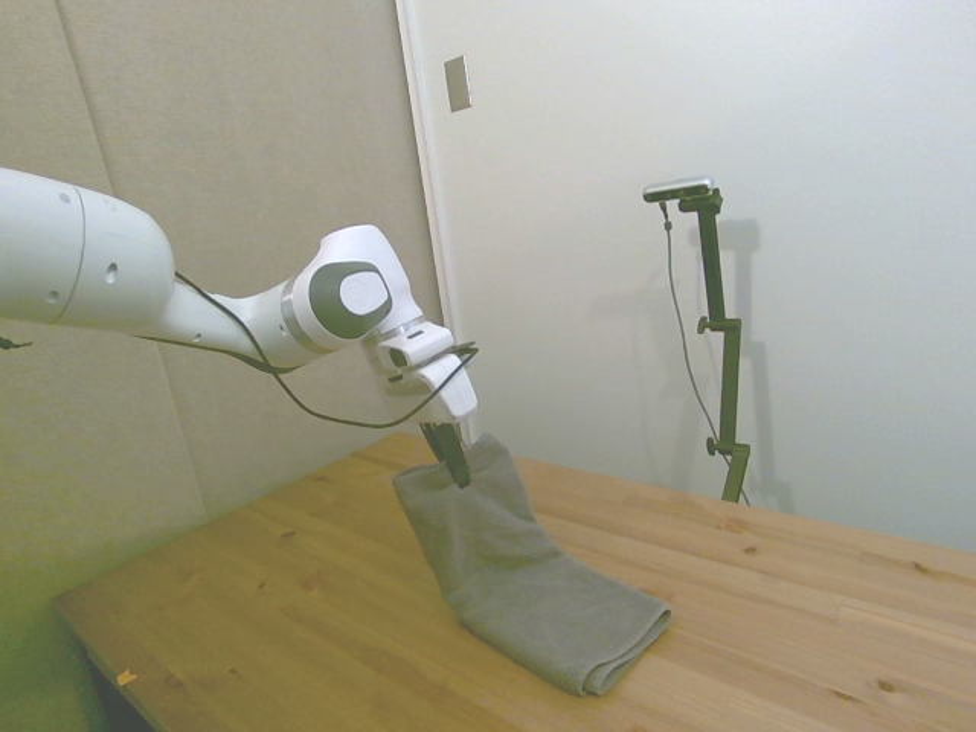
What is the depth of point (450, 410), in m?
0.68
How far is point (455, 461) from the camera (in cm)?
77.6
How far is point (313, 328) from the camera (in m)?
0.64
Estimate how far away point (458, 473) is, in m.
0.78
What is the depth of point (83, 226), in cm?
43.8
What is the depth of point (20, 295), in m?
0.42
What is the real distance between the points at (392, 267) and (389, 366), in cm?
11.8
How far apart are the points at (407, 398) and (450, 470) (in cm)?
10.8
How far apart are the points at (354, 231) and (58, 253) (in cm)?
32.3
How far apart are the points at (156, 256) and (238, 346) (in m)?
0.20
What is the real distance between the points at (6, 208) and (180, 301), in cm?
20.7
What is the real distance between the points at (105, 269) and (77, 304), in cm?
3.4
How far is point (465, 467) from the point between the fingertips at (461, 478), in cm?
1.8
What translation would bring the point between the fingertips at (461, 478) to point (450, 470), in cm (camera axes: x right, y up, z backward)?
-1.3, 1.2, 1.1
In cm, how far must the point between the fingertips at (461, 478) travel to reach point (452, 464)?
3.1
